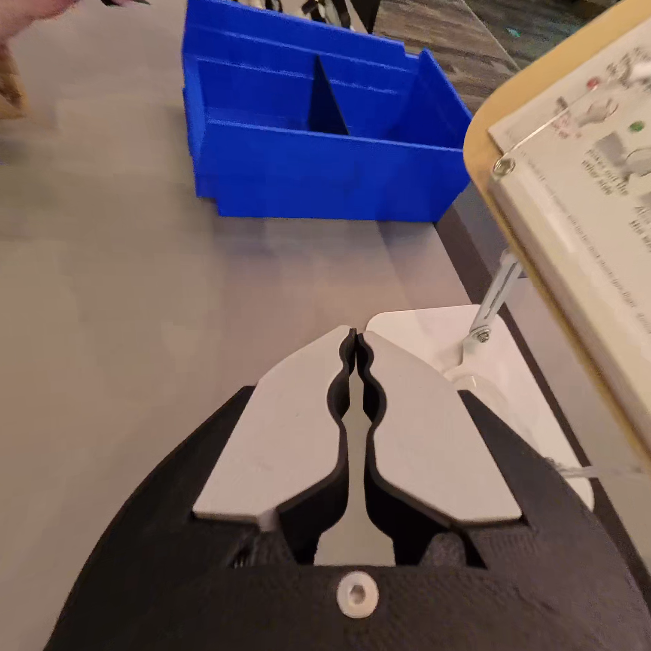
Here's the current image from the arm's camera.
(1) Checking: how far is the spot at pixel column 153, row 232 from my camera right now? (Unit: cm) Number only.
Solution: 34.7
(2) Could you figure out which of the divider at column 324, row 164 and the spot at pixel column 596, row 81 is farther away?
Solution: divider at column 324, row 164
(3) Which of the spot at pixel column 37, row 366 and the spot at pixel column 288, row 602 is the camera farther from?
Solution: spot at pixel column 37, row 366
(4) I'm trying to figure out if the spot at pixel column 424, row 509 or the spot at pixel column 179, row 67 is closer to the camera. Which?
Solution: spot at pixel column 424, row 509
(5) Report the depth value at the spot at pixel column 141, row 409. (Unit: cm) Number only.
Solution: 25.7
